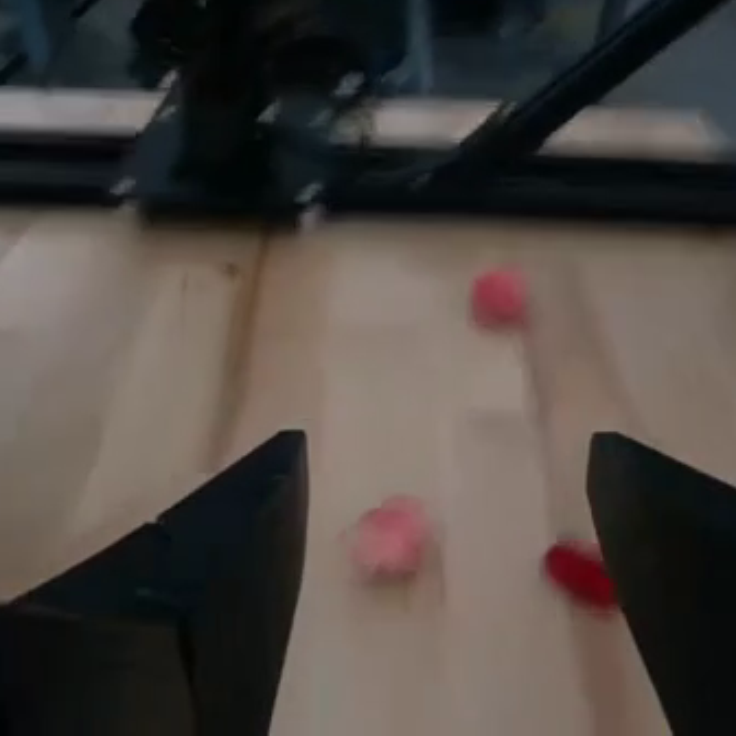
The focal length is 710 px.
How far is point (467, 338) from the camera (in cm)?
36.8
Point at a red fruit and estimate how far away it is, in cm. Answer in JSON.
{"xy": [572, 564], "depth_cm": 25.7}
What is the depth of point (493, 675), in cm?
22.9
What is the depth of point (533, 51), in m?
2.742
